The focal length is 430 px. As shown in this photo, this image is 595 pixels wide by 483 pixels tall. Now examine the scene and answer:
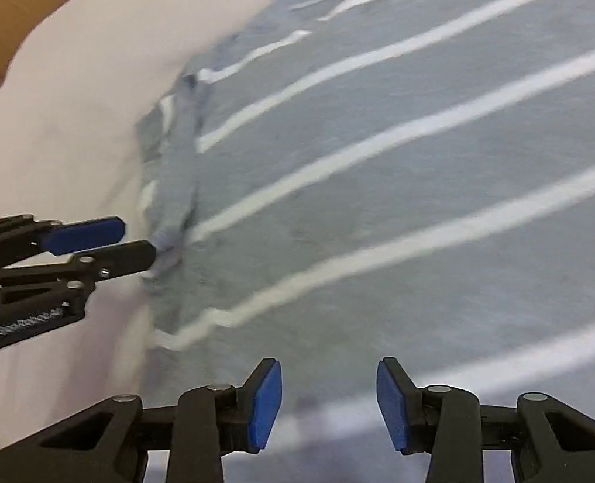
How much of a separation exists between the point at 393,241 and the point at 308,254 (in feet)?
0.156

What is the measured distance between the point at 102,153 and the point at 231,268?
0.237 m

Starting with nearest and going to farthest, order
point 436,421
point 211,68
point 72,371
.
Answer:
point 436,421 < point 72,371 < point 211,68

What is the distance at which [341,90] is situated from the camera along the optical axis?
281 millimetres

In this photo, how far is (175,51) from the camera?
1.389ft

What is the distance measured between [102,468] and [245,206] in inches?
8.84

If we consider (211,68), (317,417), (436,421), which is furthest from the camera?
(211,68)

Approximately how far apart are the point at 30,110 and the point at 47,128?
14.6 cm

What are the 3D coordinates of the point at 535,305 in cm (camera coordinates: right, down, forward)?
(10.0, 2.6, 16.5)

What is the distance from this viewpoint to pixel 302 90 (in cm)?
30.0

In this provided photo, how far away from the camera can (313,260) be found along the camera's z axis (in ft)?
0.763

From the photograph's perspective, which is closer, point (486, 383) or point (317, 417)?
point (486, 383)

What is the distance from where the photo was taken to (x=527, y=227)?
18.3 cm

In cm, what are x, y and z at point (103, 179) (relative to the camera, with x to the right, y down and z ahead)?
(-18.1, -6.0, 38.0)

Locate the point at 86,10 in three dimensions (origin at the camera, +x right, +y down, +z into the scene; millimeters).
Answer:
(-433, -476, 729)

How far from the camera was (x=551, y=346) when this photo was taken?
6.01 inches

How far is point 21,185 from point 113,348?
13.66 inches

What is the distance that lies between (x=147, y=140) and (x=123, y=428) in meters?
0.335

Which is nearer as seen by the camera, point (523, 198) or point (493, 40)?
point (523, 198)

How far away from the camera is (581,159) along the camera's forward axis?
0.601ft

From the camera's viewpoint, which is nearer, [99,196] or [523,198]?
[523,198]

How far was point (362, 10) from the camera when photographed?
311mm

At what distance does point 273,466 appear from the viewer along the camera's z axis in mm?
187
